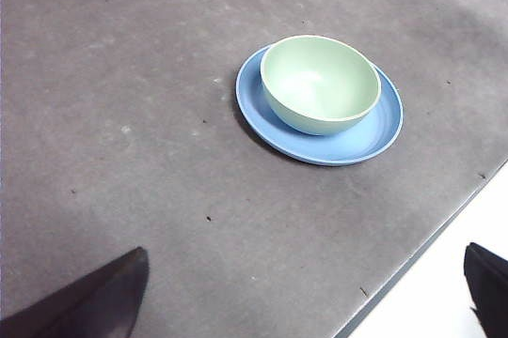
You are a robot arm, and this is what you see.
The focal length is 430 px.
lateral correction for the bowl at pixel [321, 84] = right
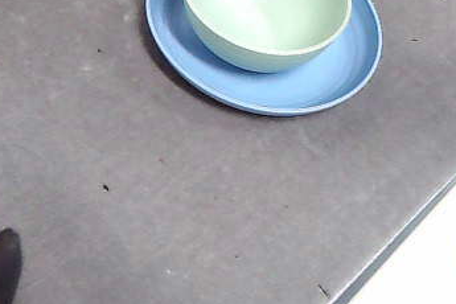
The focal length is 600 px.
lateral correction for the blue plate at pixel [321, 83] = right
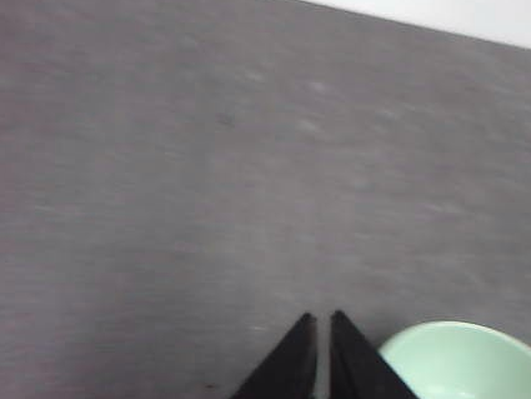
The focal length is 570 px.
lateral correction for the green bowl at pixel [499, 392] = right
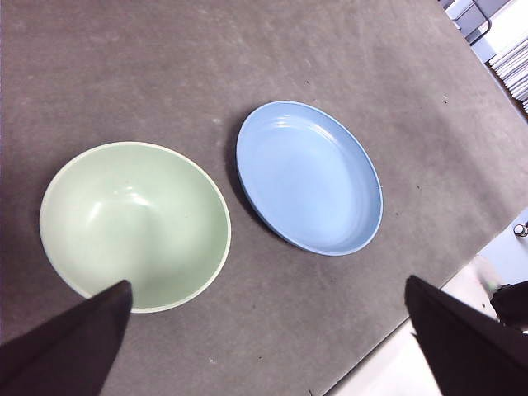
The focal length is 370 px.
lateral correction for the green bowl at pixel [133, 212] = left
